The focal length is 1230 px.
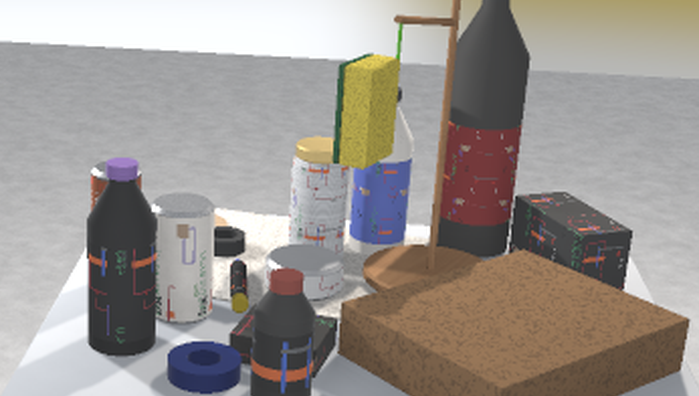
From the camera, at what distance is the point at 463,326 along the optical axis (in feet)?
3.811

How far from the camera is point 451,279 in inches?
49.75

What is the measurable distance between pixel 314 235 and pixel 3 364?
1644 millimetres

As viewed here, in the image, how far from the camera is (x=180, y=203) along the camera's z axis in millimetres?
1230

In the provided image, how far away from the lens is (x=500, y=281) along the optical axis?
1.268 metres

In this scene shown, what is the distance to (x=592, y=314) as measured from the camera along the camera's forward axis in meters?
1.210

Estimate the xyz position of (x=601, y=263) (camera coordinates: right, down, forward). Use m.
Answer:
(0.268, 0.071, 1.368)

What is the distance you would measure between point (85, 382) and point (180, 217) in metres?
0.191

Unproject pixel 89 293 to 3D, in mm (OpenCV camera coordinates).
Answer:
(-248, 92, 1164)

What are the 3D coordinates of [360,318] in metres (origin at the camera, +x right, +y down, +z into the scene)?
(0.010, 0.114, 1.175)

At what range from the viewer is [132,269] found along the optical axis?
1142mm

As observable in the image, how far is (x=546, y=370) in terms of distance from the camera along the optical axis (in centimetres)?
108.9

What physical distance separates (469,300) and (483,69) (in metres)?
0.301

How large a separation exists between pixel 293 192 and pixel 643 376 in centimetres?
42.5

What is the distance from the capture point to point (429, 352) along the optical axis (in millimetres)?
1111

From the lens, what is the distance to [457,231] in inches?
57.64
